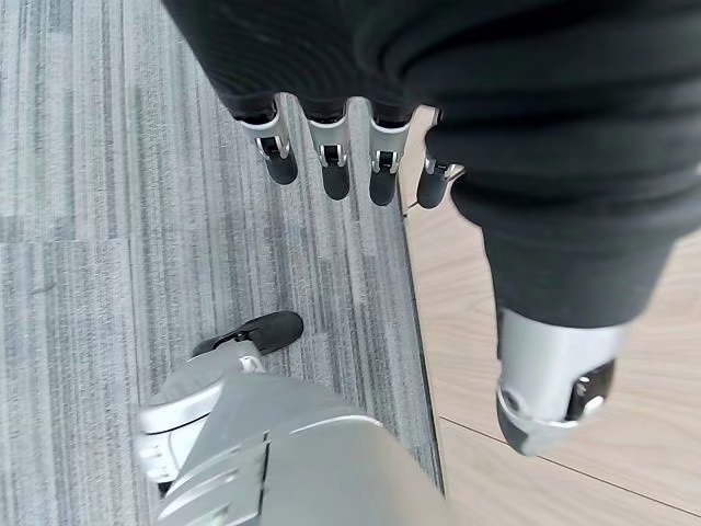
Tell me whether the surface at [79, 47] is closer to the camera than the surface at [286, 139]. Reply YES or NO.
NO
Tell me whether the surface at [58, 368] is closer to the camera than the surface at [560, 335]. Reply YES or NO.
NO
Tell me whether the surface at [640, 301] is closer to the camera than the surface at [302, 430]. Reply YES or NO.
YES
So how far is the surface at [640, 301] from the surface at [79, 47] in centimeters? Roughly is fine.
roughly 81 cm
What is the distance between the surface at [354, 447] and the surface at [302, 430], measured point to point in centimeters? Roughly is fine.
It comes to 3 cm.
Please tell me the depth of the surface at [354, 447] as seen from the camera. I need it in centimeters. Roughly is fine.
It's 12 cm away.
